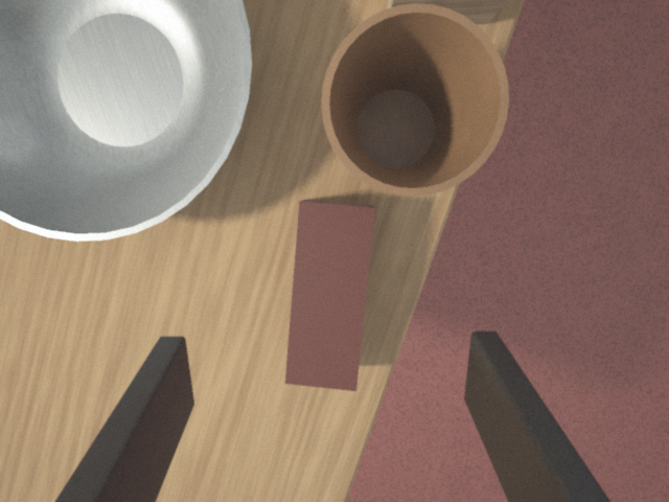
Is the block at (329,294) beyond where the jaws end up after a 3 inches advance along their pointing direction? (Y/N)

Y

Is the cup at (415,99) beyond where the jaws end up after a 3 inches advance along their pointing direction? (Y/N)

Y

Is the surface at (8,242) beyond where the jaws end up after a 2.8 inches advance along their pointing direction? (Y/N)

Y

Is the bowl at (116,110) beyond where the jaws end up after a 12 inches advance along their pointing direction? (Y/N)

N

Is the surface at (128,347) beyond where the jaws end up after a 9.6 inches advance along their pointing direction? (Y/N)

N

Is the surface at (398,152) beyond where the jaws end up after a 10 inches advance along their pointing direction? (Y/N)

N

